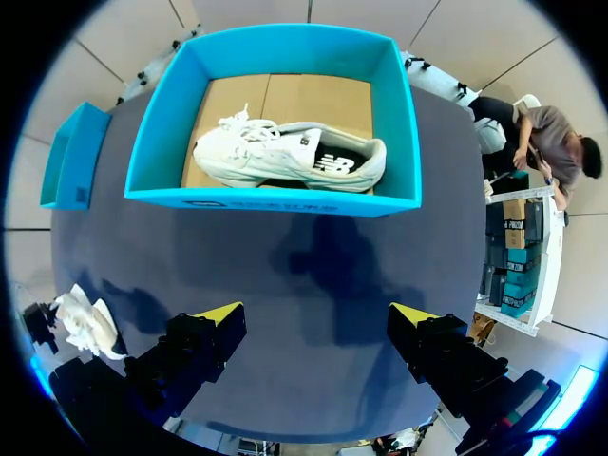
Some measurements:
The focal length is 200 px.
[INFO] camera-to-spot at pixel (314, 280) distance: 33.0 cm.
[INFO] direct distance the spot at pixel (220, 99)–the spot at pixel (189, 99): 6.8 cm.
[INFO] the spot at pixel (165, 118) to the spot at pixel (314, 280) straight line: 37.7 cm.
